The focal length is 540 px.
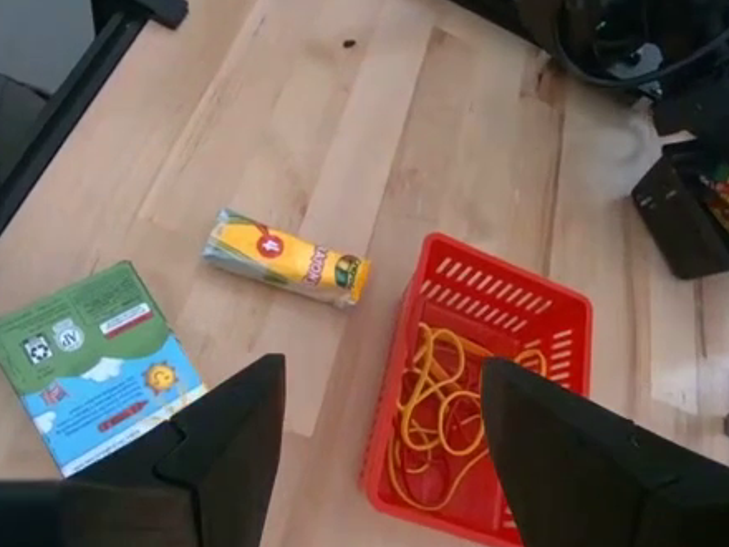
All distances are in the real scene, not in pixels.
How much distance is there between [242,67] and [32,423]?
0.268 metres

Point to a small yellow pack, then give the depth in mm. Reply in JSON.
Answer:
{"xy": [285, 256], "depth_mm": 306}

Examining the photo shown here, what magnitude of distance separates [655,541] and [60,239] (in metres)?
0.311

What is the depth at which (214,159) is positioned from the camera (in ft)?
1.133

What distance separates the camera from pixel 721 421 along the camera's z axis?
407mm

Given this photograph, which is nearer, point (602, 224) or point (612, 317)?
point (612, 317)

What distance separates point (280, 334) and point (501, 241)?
0.604 feet

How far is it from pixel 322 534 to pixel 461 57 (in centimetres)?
39.4

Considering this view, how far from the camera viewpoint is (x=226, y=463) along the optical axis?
0.219 ft

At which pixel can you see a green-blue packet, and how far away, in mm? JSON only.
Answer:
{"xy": [91, 363], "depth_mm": 246}

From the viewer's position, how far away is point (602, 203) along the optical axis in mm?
460

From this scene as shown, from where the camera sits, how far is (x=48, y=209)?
29.5cm

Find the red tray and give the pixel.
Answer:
(473, 403)

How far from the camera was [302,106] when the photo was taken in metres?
0.388

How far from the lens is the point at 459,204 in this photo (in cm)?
40.3

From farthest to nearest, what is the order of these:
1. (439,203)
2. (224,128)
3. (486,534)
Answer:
(439,203), (224,128), (486,534)

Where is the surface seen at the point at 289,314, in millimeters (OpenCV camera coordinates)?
(-45, 24, 320)

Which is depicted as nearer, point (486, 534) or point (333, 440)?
point (486, 534)

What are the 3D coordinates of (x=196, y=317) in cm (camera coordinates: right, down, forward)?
(-9.5, 2.5, 30.0)

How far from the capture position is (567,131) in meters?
0.482
